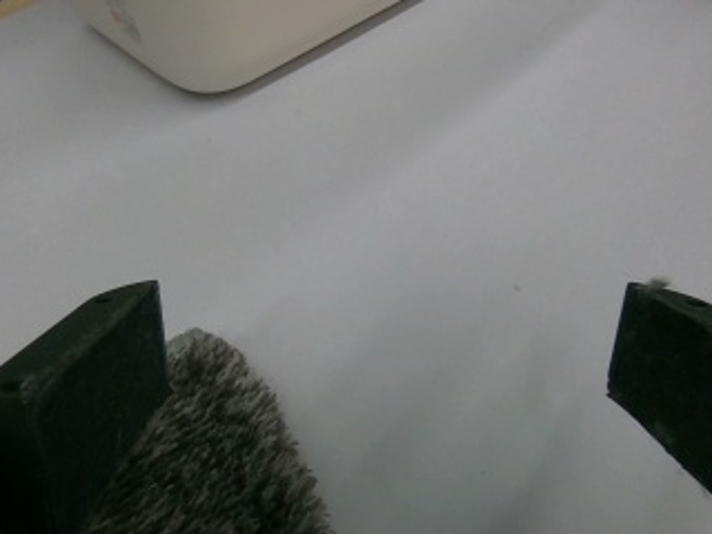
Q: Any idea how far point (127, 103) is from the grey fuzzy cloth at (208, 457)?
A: Close to 210mm.
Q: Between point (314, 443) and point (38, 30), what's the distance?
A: Close to 336mm.
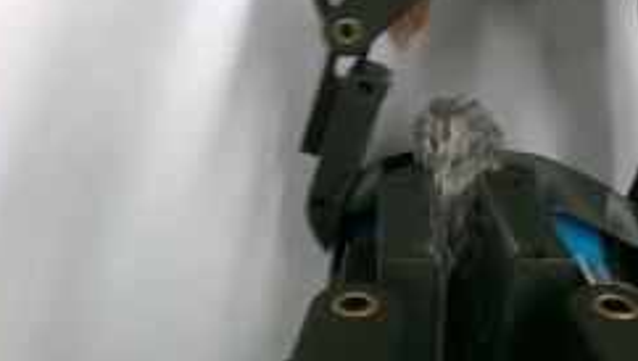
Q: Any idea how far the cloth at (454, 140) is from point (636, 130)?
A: Close to 103mm.
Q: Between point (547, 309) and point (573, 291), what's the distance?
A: Close to 5mm.
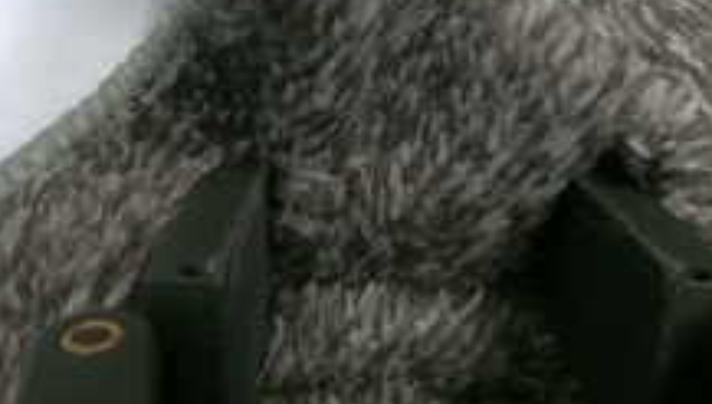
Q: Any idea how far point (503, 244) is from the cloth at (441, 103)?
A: Close to 21mm.
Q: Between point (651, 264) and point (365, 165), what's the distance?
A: Close to 36mm.
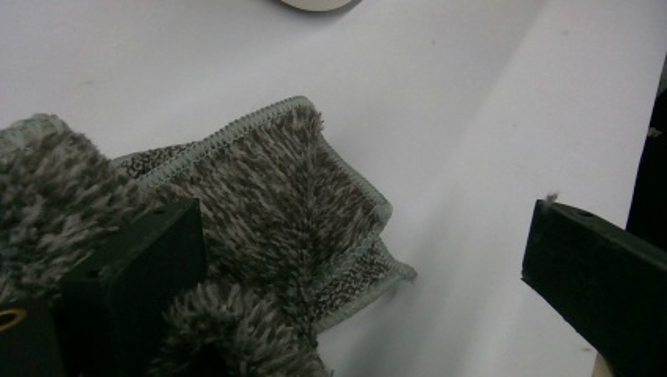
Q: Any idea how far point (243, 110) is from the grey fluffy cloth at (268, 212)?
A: Close to 79mm.
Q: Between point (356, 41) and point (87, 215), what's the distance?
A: Close to 159mm.
